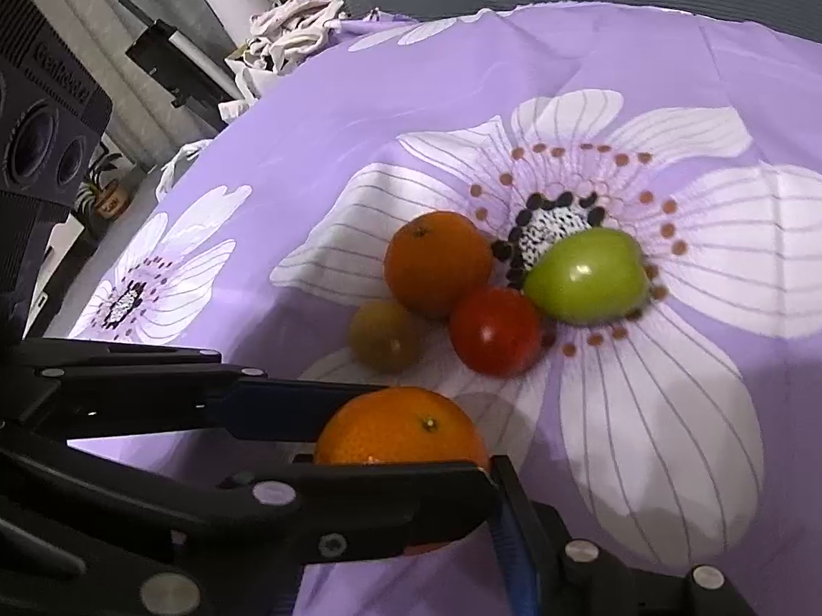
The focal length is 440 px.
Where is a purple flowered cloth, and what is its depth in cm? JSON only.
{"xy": [780, 422], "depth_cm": 9.9}
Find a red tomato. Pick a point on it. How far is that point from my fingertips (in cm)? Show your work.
Where the fingertips would meet: pixel (410, 477), depth ≈ 12.9 cm
Red tomato: pixel (497, 338), depth ≈ 14.2 cm
Ahead = object depth − fingertip depth = 14.2 − 12.9 = 1.3 cm
Right of the fingertips ≈ 2.8 cm
Down from the fingertips ≈ -4.2 cm
Total distance = √(ahead² + right² + down²) = √(1.3² + 2.8² + (-4.2)²) = 5.2 cm
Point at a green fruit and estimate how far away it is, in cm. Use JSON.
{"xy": [593, 276], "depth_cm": 13.5}
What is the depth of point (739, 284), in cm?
12.4
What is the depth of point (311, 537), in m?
0.065
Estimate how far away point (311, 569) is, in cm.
13.5
